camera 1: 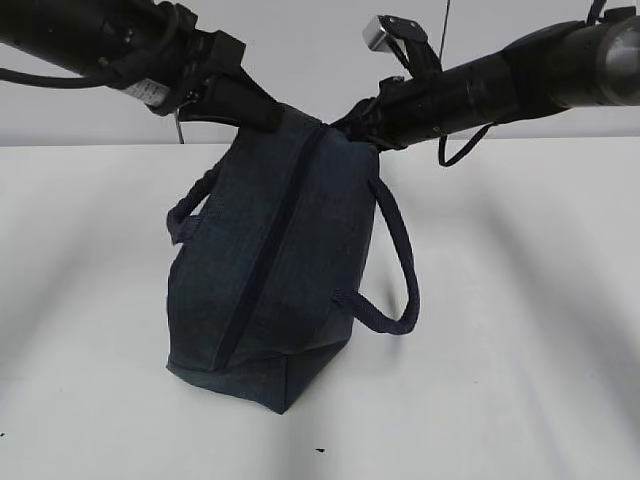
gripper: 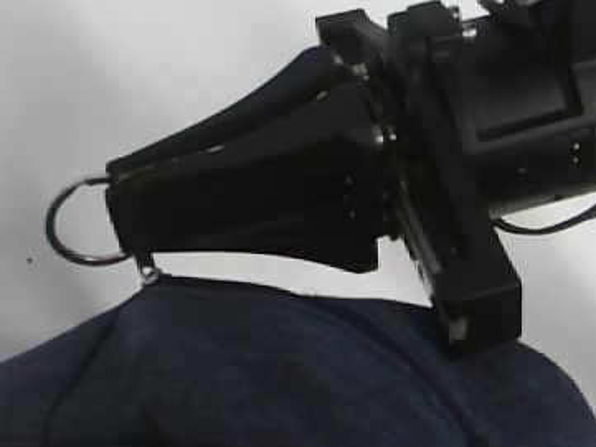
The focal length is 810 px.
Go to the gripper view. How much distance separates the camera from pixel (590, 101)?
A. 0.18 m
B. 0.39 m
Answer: A.
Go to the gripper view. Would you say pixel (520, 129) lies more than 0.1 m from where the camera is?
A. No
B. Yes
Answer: B.
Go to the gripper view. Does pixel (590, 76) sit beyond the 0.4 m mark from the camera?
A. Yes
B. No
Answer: B.
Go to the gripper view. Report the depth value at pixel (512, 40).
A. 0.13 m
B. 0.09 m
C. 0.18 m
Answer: C.
